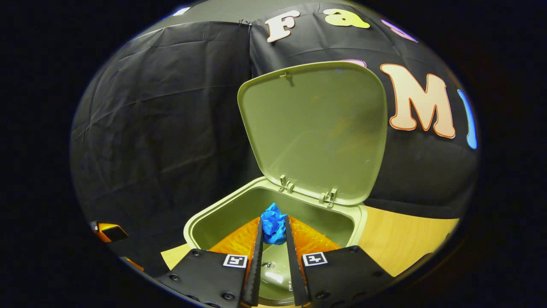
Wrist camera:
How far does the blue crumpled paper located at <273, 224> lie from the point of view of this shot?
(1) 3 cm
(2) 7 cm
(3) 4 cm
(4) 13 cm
4
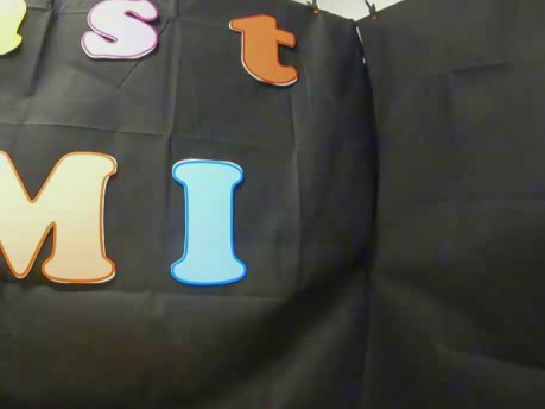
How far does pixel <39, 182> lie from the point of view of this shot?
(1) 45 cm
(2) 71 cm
2
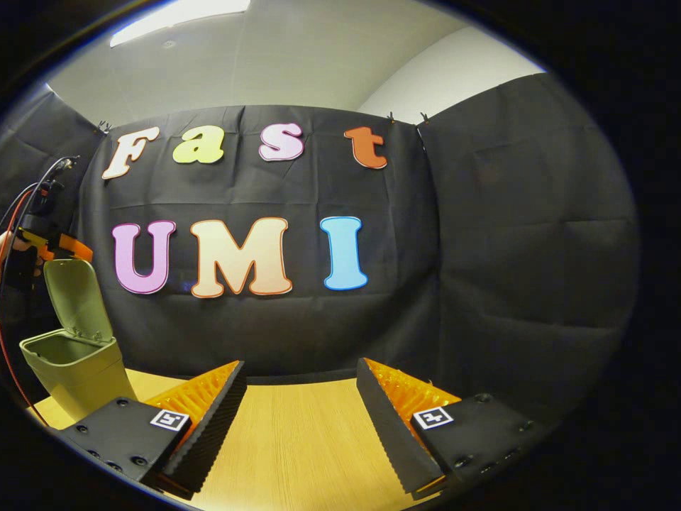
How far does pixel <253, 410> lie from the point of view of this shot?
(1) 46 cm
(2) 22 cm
1
